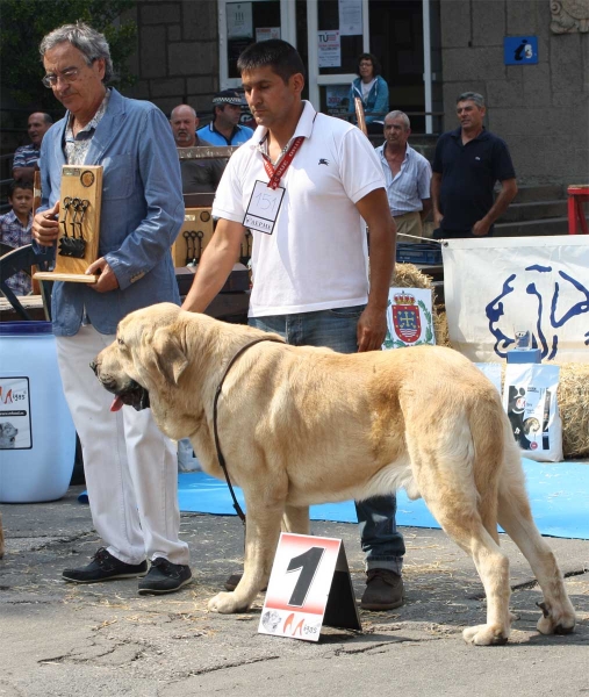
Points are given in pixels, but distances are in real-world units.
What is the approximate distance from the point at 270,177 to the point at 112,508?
68.5 inches

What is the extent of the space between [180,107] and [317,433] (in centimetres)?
1350

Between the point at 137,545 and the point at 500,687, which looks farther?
the point at 137,545

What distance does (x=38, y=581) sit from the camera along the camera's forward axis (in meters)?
10.3

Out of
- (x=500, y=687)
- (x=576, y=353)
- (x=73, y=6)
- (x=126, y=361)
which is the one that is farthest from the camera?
(x=73, y=6)

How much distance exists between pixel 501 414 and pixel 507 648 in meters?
0.85

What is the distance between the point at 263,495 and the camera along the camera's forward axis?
868cm

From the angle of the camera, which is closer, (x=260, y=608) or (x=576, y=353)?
(x=260, y=608)

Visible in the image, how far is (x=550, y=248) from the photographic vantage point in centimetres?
1810

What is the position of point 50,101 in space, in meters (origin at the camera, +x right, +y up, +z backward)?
(-3.27, 3.31, -29.76)

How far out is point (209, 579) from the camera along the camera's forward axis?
10221mm

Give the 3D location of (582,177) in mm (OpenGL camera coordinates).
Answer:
(3955, 2352, -30437)

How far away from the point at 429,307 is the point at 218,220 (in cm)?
938

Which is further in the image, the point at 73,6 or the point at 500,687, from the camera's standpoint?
the point at 73,6

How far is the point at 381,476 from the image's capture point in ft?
27.5

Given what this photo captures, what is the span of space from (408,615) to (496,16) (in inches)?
892

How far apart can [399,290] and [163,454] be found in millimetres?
9801

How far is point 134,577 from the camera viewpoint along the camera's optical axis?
10.2 m

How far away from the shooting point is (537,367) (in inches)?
638

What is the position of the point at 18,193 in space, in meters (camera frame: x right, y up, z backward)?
(-2.42, 1.36, -19.42)

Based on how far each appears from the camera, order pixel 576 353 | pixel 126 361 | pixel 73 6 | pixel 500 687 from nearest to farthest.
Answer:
pixel 500 687, pixel 126 361, pixel 576 353, pixel 73 6

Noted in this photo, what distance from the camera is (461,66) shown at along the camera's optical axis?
3120cm

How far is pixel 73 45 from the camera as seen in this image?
9.57 meters
